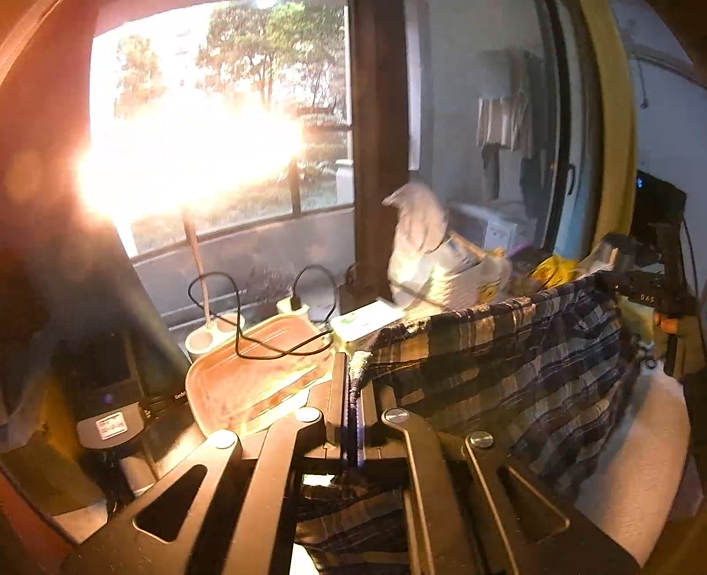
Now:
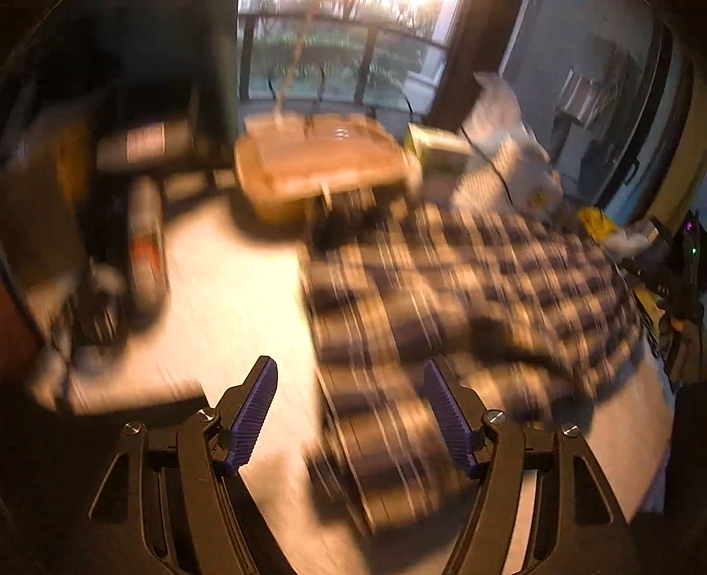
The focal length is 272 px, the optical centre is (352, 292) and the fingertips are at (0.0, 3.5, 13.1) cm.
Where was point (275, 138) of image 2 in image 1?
[214, 364]
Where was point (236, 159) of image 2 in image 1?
[189, 398]
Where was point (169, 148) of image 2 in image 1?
[132, 428]
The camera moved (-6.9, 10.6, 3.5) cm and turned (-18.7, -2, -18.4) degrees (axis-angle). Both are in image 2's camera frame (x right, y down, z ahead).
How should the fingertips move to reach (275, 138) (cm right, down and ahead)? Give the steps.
Same point in image 1: (214, 364)
Lens distortion: too large to triangulate
Depth by eye ≈ 23.8 cm
Right of the camera ≈ -7.9 cm
Down from the camera ≈ -15.7 cm
Offset = (right, down, depth) − fingertips = (-7.9, -15.7, 23.8) − (0.0, 3.5, 13.1) = (-7.9, -19.2, 10.7) cm
Between the fingers? no
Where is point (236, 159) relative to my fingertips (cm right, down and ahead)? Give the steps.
Same point in image 1: (189, 398)
Lens distortion: too large to triangulate
Depth by eye ≈ 22.2 cm
Right of the camera ≈ -11.1 cm
Down from the camera ≈ -12.8 cm
Offset = (right, down, depth) − fingertips = (-11.1, -12.8, 22.2) − (0.0, 3.5, 13.1) = (-11.1, -16.3, 9.1) cm
Between the fingers? no
